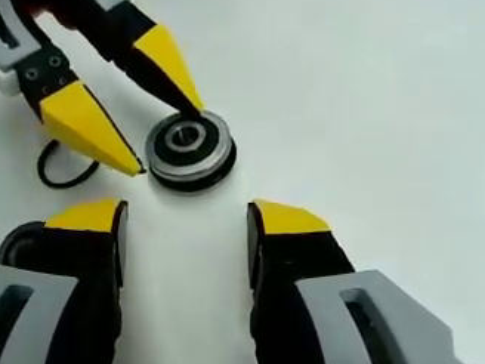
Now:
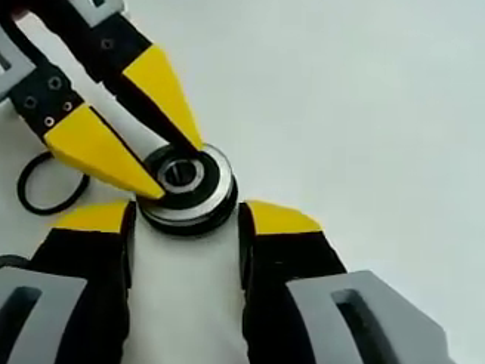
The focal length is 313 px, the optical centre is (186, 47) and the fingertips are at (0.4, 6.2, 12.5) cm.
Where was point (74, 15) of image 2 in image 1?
[91, 2]
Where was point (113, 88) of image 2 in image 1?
[122, 64]
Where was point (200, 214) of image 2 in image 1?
[202, 168]
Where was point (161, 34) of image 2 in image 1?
[164, 25]
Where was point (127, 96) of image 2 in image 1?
[134, 72]
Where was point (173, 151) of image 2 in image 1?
[176, 119]
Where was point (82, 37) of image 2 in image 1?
[98, 19]
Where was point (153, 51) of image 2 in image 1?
[158, 29]
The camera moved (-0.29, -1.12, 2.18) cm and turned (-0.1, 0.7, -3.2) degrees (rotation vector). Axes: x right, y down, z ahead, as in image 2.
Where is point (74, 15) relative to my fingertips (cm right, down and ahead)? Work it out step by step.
Match in image 1: (91, 2)
Lens distortion: too large to triangulate
Estimated depth ≈ 13.1 cm
Right of the camera ≈ -4.9 cm
Down from the camera ≈ -1.4 cm
From the fingertips = (right, down, depth) - fingertips = (-4.9, -1.4, 13.1) - (0.4, 6.2, 12.5) = (-5.3, -7.6, 0.6) cm
Would closing now pinch that exact spot? no
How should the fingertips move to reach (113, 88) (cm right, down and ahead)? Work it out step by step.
Match in image 1: (122, 64)
Lens distortion: small
Without the rotation = (122, 64) rotated by (0.1, -0.7, 3.2) degrees = (117, 60)
Shift in y = 60 - 88 = -28 px
Pixels from centre = 60 - 47 = 13 px
Depth = (focal length × move down - pixels from centre × move ahead) / shift = (313 × (-1.12) - 13 × 2.18) / (-28) = (-350.56 - 28.34) / (-28) = -378.9 / (-28) = 13.5 cm
Right of the camera = (x - centre x) × depth / focal length = (113 - 186) × 13.5 / 313 = -3.1 cm
Down from the camera = (y - centre y) × depth / focal length = (88 - 47) × 13.5 / 313 = 1.8 cm
From the fingertips = (right, down, depth) - fingertips = (-3.1, 1.8, 13.5) - (0.4, 6.2, 12.5) = (-3.5, -4.4, 1.0) cm
Would closing now pinch that exact spot? no
